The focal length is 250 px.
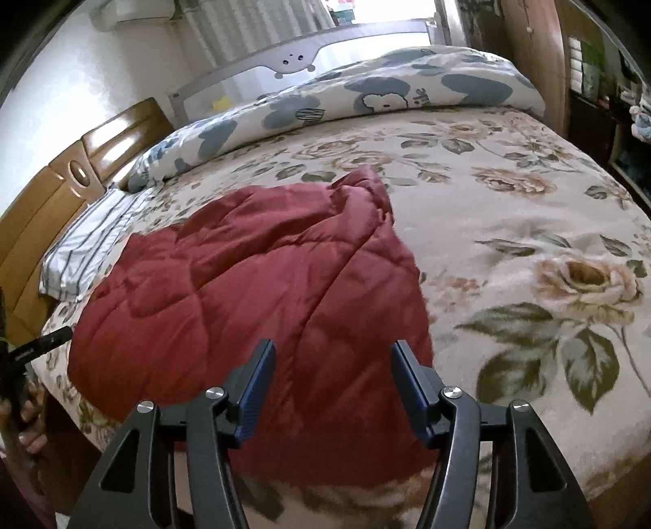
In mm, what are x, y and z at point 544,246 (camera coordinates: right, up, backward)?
(269, 39, -226)

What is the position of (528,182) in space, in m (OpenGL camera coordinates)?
(0.358, 0.171, -0.320)

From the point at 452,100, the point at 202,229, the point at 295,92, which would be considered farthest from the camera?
the point at 295,92

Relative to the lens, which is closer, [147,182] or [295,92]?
[295,92]

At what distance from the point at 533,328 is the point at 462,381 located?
9.0cm

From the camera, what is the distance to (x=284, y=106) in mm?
747

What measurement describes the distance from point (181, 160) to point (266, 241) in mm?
1043

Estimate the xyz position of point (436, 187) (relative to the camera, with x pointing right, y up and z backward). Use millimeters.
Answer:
(176, 149, -370)

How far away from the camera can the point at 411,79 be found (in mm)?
635

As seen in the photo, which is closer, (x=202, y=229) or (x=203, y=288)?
(x=203, y=288)

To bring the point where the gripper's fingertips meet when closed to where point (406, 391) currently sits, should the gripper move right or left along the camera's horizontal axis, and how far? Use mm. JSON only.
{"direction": "right", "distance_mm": 29}

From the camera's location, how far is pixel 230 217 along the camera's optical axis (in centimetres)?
25.1

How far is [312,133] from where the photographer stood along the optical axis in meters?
0.73

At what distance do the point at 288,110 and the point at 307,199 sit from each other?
734 mm

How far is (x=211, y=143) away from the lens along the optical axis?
0.83 meters

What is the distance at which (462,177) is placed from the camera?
1.231 feet

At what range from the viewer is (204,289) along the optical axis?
182 mm

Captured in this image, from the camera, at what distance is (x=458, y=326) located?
0.672 feet

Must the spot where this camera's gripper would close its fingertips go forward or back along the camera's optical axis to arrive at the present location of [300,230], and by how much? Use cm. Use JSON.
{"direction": "forward", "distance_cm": 7.7}

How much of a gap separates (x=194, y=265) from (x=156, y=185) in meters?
1.09

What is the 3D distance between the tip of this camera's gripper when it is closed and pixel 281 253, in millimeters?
89

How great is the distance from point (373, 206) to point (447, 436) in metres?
0.18

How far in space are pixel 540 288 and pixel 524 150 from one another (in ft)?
1.40

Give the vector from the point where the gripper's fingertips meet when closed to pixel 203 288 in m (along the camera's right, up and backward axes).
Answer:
(-0.102, 0.028, -0.053)

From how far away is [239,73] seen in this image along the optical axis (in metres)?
1.12

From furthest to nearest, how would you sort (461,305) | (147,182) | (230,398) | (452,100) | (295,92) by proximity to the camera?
1. (147,182)
2. (295,92)
3. (452,100)
4. (461,305)
5. (230,398)
